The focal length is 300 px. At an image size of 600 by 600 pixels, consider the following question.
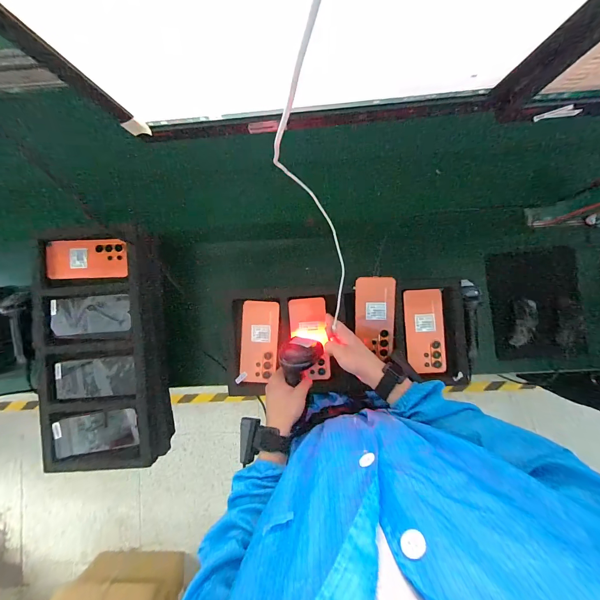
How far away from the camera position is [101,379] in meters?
0.617

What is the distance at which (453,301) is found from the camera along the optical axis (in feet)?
2.054

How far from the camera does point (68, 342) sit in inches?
24.76

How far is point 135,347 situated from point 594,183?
100.4 centimetres

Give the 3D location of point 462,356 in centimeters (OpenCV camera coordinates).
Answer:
(32.7, 11.4, 60.9)

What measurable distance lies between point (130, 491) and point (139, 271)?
1359 mm

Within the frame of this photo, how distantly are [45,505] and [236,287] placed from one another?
1.684 metres

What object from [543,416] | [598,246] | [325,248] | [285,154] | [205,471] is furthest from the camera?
[205,471]

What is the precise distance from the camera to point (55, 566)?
1403 mm

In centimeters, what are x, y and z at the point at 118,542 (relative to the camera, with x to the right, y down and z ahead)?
(-83.9, 112.4, 140.3)

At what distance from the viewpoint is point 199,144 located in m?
0.589

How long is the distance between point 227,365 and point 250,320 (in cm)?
10.5

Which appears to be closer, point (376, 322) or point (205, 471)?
point (376, 322)

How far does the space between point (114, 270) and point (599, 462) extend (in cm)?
171.2

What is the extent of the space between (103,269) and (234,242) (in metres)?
0.271

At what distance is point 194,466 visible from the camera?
1404 mm

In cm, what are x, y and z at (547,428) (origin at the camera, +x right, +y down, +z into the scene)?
(101.0, 52.5, 123.5)

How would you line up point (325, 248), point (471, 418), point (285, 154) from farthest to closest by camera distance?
1. point (325, 248)
2. point (285, 154)
3. point (471, 418)

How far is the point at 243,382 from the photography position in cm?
63.4

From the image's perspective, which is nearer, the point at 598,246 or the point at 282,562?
the point at 282,562

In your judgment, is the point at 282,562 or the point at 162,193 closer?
the point at 282,562

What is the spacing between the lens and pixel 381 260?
2.043ft

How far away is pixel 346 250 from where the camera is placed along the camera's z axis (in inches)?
23.89
